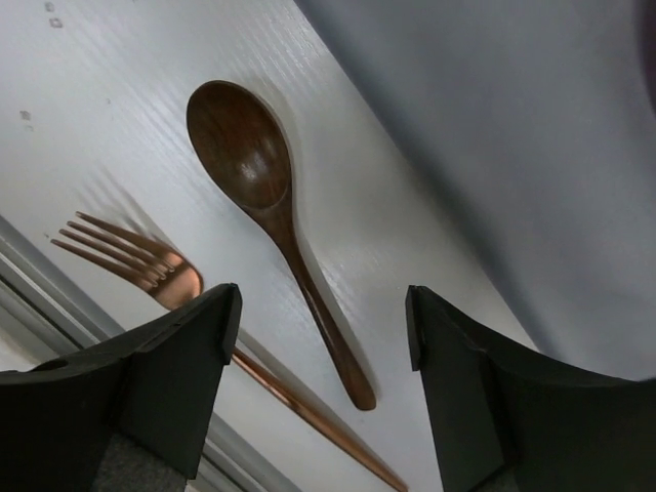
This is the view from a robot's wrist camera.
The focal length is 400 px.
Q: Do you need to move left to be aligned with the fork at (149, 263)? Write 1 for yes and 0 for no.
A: 1
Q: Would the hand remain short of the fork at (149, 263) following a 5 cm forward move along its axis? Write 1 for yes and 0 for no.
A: 0
